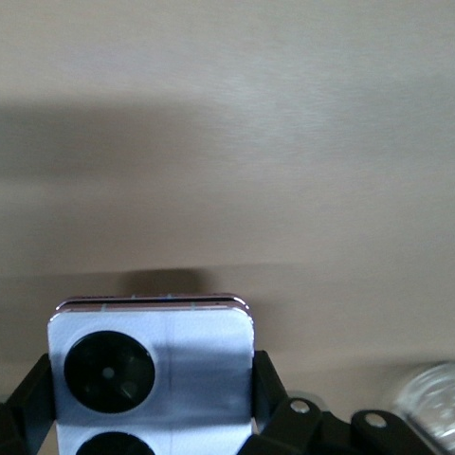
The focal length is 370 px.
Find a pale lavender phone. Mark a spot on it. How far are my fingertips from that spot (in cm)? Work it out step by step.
Where the fingertips would meet: pixel (155, 362), depth: about 16.4 cm
Pale lavender phone: pixel (150, 366), depth: about 12.6 cm
Forward = object depth - fingertip depth = 12.6 - 16.4 = -3.8 cm
Right of the fingertips: about 0.1 cm
Down from the fingertips: about -1.2 cm
Total distance = sqrt(forward^2 + right^2 + down^2) = sqrt((-3.8)^2 + 0.1^2 + (-1.2)^2) = 4.0 cm
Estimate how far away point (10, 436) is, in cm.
9.4
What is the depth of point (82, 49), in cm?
14.0
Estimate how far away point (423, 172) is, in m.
0.158
